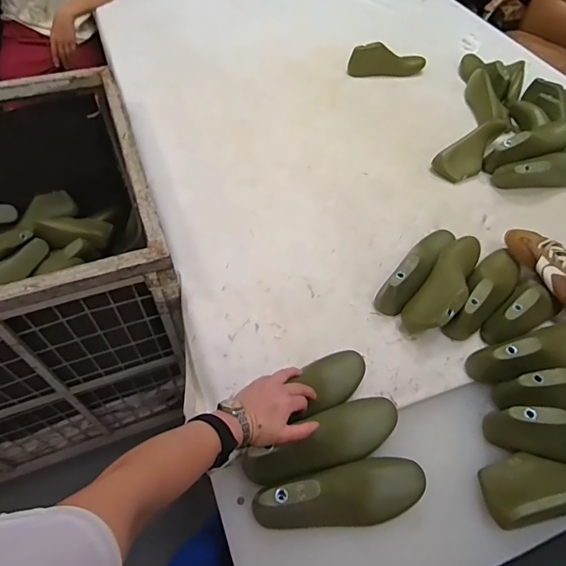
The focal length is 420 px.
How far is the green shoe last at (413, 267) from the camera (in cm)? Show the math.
Endpoints: (446, 230), (380, 312)
Actual size ≈ 20.5 cm
Size in pixels = √((446 - 380)² + (312 - 230)²) = 105 px
Depth = focal length × actual size / size in pixels = 420 × 20.5 / 105 = 82.0 cm
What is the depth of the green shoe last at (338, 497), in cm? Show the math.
Endpoints: (258, 523), (425, 476)
Actual size ≈ 23.2 cm
Size in pixels = √((425 - 258)² + (523 - 476)²) = 173 px
Depth = focal length × actual size / size in pixels = 420 × 23.2 / 173 = 56.3 cm
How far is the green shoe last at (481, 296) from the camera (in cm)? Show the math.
Endpoints: (513, 259), (444, 335)
Actual size ≈ 18.9 cm
Size in pixels = √((513 - 444)² + (335 - 259)²) = 103 px
Depth = focal length × actual size / size in pixels = 420 × 18.9 / 103 = 77.1 cm
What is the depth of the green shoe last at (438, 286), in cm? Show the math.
Endpoints: (475, 237), (411, 333)
Actual size ≈ 21.5 cm
Size in pixels = √((475 - 411)² + (333 - 237)²) = 115 px
Depth = focal length × actual size / size in pixels = 420 × 21.5 / 115 = 78.5 cm
